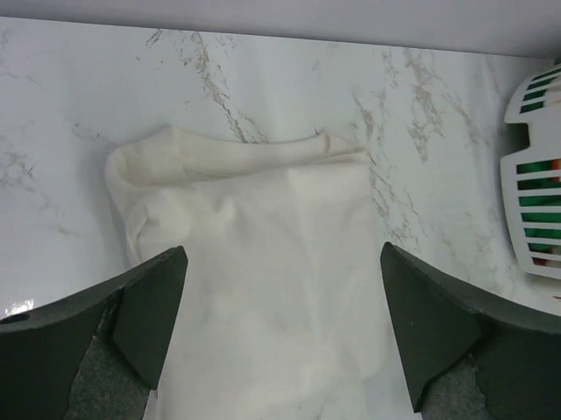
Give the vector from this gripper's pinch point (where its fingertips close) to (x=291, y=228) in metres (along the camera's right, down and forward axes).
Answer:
(0.007, -0.003, 0.153)

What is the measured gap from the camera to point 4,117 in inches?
8.61

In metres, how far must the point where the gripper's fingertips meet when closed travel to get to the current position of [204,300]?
0.131

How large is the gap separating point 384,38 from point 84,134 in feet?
1.036

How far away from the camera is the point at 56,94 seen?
9.15 inches

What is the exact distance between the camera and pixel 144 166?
0.258 m

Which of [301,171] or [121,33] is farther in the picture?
[301,171]

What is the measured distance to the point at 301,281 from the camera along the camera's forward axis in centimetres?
29.5

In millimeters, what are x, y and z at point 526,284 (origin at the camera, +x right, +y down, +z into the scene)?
(366, 112, 516)

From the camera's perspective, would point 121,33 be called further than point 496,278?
No

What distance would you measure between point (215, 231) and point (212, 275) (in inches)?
1.34

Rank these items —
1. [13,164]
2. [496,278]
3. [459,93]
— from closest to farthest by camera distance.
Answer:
[13,164] < [459,93] < [496,278]

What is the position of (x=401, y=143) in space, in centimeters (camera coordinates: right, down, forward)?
(13.4, -7.9, 39.3)

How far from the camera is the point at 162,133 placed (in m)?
0.266

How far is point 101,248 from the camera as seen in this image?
24.4 cm

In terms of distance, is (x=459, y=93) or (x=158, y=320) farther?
(x=459, y=93)

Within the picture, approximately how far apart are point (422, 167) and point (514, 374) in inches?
14.82

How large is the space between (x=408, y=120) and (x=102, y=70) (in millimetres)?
315

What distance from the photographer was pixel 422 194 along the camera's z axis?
40.8 centimetres

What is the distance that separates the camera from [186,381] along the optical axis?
0.246 meters

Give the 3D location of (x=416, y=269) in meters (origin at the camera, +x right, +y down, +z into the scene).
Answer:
(0.043, 0.019, 0.112)

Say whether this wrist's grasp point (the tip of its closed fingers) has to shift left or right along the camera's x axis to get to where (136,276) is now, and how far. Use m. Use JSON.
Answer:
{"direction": "left", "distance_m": 0.044}

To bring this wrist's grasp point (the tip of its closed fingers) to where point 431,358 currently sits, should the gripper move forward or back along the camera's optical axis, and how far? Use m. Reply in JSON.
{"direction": "back", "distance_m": 0.051}

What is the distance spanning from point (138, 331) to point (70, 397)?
0.030 meters

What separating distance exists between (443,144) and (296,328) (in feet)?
0.984

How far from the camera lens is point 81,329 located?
0.074m

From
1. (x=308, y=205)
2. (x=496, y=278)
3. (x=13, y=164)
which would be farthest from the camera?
(x=496, y=278)
